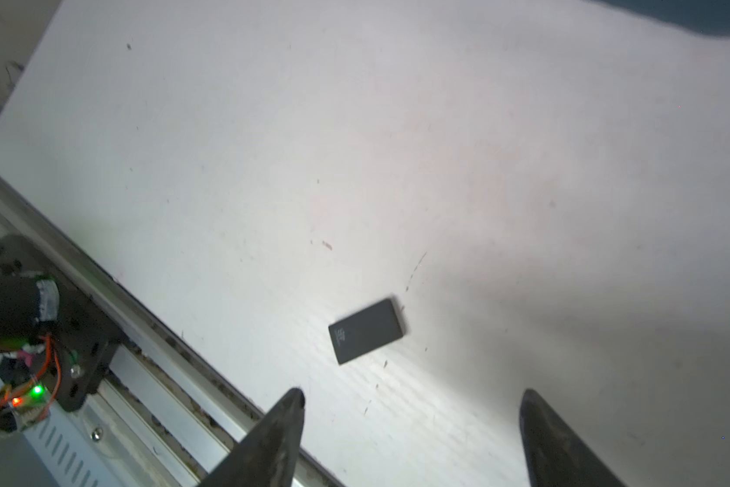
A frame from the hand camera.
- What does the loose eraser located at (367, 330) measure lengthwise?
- 4.6cm
